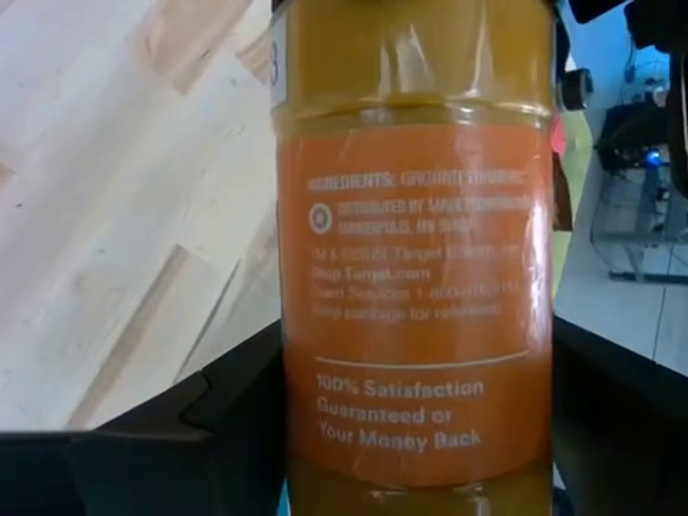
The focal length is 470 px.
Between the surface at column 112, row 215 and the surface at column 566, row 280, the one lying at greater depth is the surface at column 566, row 280.
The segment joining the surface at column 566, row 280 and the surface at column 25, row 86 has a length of 2983 millimetres.
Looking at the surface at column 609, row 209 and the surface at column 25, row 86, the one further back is the surface at column 609, row 209.
